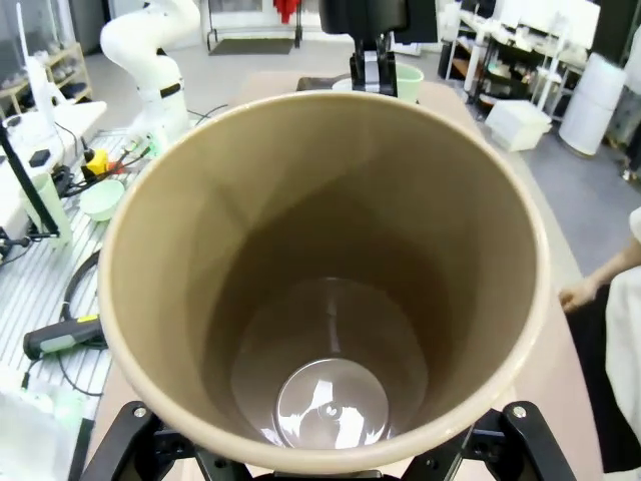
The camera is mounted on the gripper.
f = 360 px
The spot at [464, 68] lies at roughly 2.833 meters from the camera.
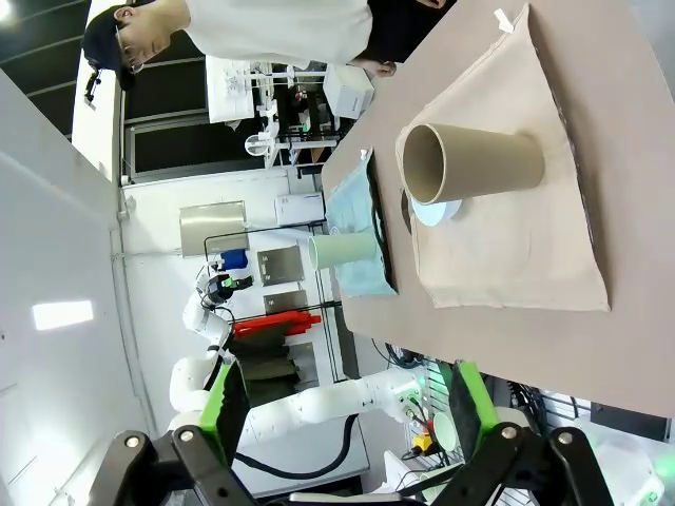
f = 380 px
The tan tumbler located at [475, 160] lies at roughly 0.358 meters from the camera.
